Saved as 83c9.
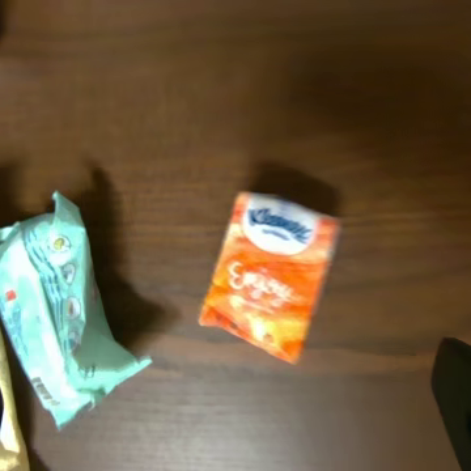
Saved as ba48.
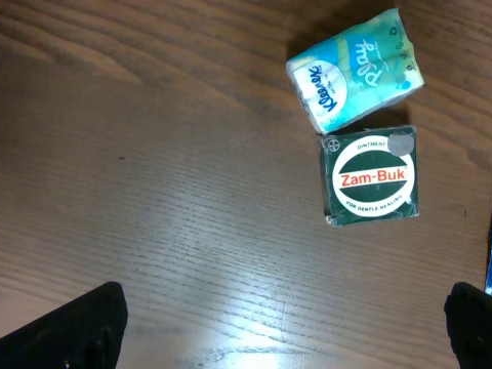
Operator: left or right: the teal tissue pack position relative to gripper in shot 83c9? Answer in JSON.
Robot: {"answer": "left"}
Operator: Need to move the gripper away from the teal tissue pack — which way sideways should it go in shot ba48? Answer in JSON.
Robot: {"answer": "left"}
